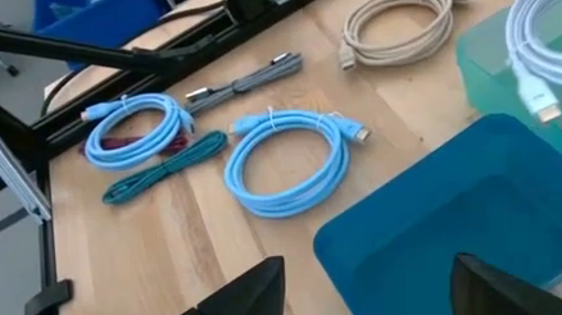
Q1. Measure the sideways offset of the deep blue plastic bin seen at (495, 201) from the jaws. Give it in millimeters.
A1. right by 138 mm

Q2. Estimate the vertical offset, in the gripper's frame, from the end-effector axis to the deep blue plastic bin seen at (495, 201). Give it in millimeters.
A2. down by 72 mm

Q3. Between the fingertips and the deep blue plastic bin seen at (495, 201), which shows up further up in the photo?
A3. the deep blue plastic bin seen at (495, 201)

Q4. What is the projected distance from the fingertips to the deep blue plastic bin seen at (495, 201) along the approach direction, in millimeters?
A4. about 240 mm

